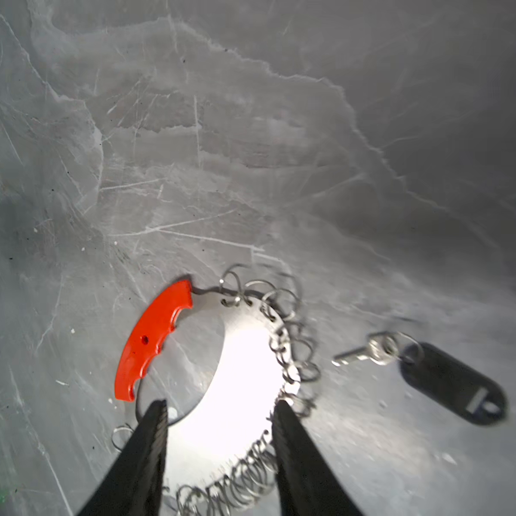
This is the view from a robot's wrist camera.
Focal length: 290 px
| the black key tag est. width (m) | 0.02 |
